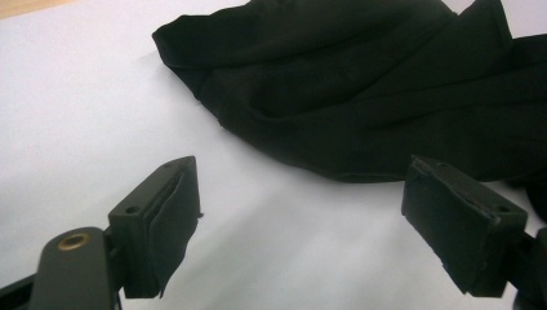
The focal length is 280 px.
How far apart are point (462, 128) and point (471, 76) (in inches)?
1.88

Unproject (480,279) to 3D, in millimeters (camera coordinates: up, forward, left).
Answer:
(-30, 68, -51)

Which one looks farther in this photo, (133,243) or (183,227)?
(183,227)

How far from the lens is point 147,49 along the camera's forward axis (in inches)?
7.74

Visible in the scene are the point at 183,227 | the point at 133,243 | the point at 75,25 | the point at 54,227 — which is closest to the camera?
the point at 133,243

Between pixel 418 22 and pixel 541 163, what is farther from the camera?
pixel 418 22

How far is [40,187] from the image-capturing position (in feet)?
0.46

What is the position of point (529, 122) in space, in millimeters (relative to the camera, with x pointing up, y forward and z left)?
(20, 171, -158)

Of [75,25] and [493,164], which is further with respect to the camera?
[75,25]

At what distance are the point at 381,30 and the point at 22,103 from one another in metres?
0.23

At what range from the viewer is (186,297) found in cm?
11.8

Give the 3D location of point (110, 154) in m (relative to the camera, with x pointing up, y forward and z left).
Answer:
(0.000, 0.151, 0.089)

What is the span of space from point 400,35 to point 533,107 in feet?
0.31

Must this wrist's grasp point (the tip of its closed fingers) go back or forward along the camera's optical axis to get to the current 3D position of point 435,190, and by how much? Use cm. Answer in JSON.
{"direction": "back", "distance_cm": 3.3}

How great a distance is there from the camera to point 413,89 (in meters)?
0.18

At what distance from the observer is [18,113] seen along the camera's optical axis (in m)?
0.16

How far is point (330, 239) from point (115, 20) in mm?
220

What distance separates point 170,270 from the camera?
0.07 meters

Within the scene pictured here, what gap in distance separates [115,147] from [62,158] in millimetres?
27

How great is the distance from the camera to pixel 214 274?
0.406 ft

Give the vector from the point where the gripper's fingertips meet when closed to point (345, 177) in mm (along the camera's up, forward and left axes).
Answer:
(-4, 29, -27)

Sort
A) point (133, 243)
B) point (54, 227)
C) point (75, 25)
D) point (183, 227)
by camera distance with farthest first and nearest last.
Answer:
point (75, 25), point (54, 227), point (183, 227), point (133, 243)

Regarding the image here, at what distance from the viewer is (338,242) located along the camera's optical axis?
13.5 cm

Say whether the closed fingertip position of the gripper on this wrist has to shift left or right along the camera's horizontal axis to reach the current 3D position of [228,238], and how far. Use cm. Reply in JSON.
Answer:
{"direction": "left", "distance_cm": 3.1}

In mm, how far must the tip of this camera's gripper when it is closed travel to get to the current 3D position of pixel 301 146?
35

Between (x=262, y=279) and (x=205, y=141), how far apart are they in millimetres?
80

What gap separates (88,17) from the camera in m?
0.21
